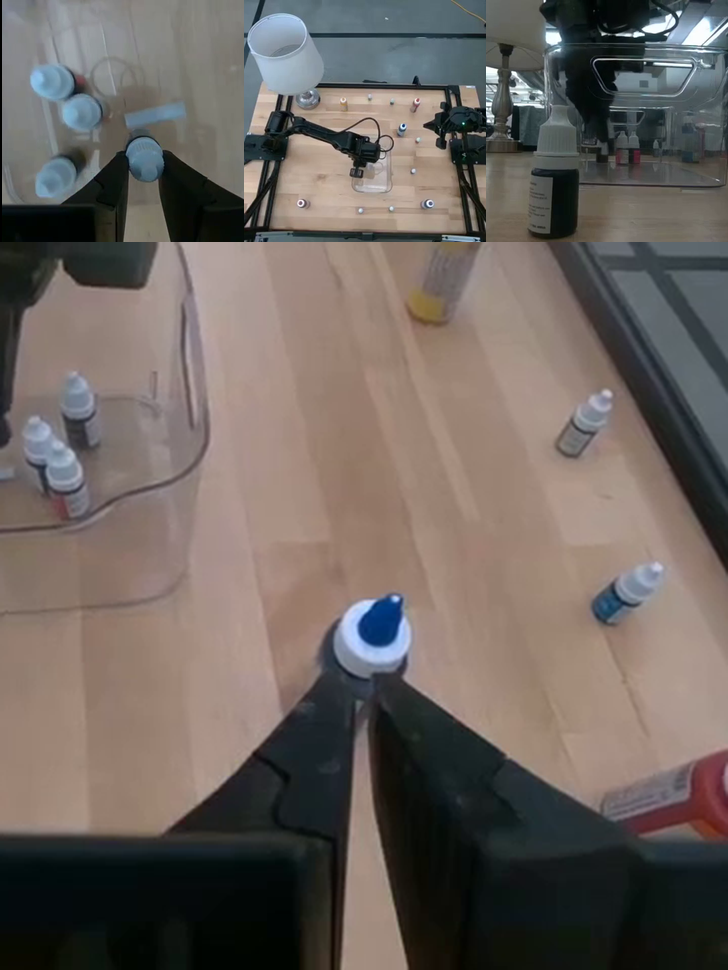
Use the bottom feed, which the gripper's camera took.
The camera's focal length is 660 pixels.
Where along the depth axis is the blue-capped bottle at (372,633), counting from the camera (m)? 0.239 meters
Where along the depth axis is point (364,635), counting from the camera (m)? 0.240 meters
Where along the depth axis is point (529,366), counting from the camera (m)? 0.474 meters
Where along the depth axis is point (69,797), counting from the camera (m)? 0.270 meters
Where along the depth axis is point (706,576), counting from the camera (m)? 0.408 meters
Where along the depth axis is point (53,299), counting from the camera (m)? 0.413 meters
